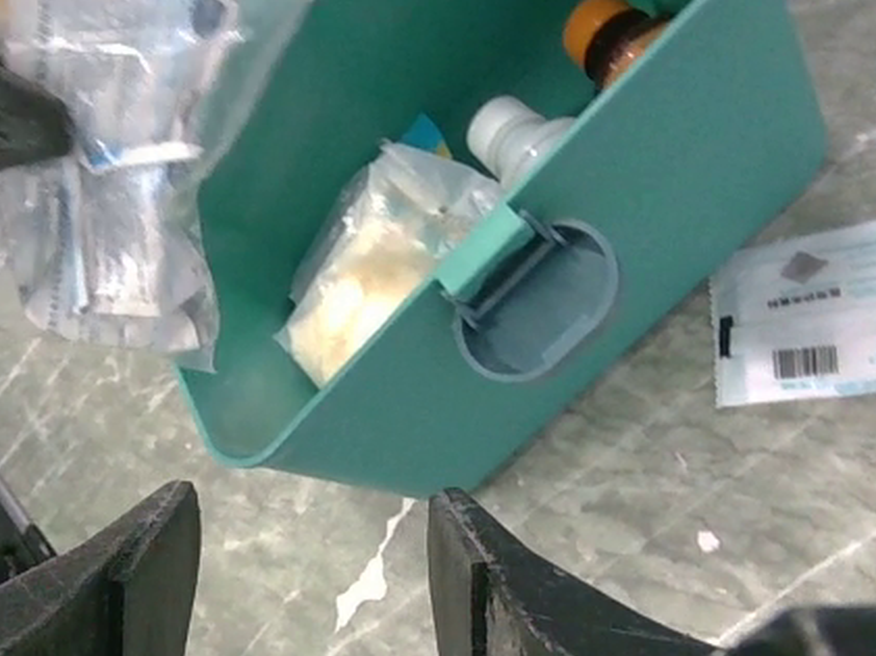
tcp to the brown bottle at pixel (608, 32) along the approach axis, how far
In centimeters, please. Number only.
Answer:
22.2
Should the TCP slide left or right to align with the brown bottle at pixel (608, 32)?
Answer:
right
